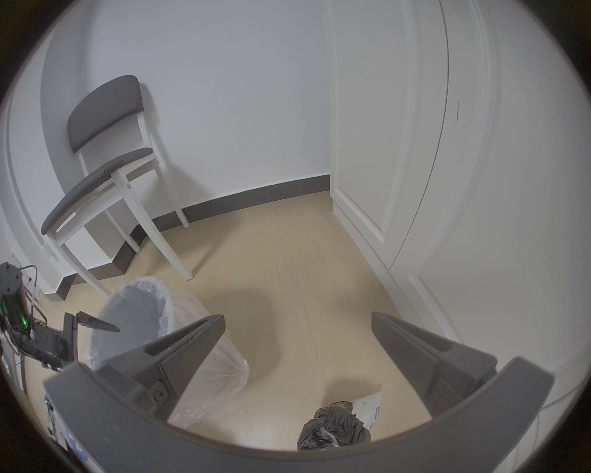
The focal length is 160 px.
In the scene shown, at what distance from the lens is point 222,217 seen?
0.782 meters

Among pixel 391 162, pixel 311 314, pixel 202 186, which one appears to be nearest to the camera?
pixel 391 162

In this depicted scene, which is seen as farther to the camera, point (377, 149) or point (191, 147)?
point (191, 147)

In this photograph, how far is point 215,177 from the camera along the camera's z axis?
0.684 metres

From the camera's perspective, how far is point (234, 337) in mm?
362

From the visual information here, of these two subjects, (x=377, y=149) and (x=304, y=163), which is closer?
(x=377, y=149)

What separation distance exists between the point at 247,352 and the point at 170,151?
32.33 inches

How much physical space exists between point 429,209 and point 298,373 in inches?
16.51

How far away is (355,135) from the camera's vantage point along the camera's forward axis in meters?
0.356

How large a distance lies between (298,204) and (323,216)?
16.0 centimetres

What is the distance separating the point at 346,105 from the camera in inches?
13.22

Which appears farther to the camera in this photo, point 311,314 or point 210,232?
point 210,232

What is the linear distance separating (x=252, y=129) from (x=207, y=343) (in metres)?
0.746

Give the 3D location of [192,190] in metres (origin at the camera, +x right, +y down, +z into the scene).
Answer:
(-0.510, -0.235, 0.684)

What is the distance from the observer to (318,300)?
42.5 cm

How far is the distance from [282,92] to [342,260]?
700mm

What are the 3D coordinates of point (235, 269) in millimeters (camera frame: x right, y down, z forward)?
(-207, 109, 527)

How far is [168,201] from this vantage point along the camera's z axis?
0.660 metres

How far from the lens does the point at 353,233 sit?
1.801 ft

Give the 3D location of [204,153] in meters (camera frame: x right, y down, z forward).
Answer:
(-0.401, -0.374, 0.595)

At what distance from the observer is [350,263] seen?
0.502 metres

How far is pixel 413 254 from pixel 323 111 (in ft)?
2.268

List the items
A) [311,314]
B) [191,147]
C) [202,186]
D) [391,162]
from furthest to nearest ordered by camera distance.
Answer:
[202,186] → [191,147] → [311,314] → [391,162]
